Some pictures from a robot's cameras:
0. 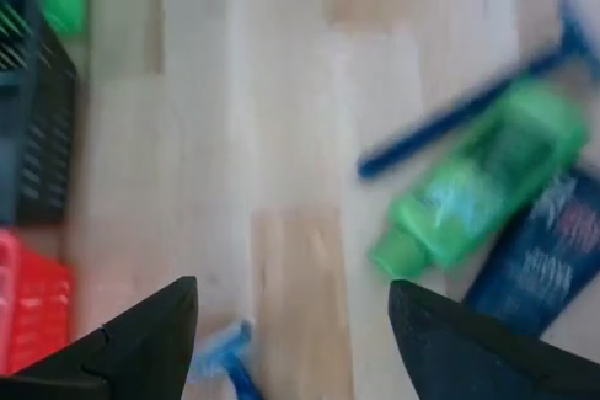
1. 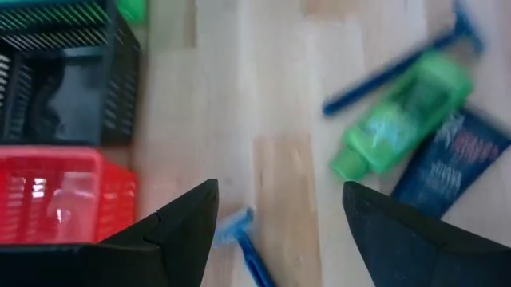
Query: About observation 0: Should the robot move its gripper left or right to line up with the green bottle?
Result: Right.
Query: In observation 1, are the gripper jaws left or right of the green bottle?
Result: Left.
